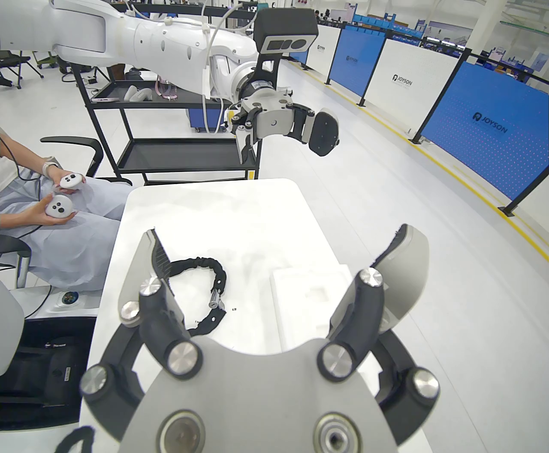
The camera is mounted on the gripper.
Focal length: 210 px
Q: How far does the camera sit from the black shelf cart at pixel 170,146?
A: Roughly 1.30 m
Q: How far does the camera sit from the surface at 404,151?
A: Roughly 2.61 m
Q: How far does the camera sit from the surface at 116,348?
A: Roughly 0.07 m
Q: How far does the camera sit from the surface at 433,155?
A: Roughly 2.53 m
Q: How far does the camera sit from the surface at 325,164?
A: Roughly 2.15 m
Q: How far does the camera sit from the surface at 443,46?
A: Roughly 2.23 m
